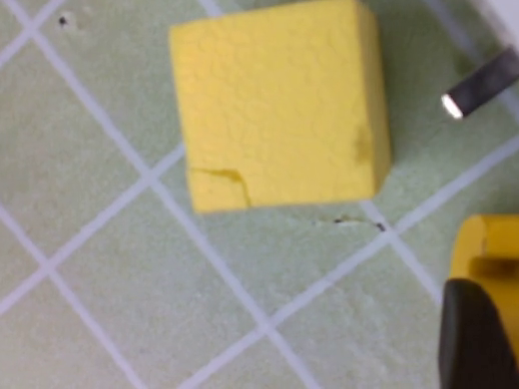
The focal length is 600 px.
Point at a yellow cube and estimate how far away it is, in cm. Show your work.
Position in the image: (279, 83)
Edge pixels: (269, 9), (295, 202)
Span in pixels = √((295 - 269)² + (202 - 9)²) = 195 px
Physical span ≈ 3.4 cm
Depth = focal length × physical span / span in pixels = 600 × 3.4 / 195 = 10.5 cm
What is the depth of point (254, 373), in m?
0.153
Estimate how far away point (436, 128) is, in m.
0.135
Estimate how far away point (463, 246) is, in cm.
12.9
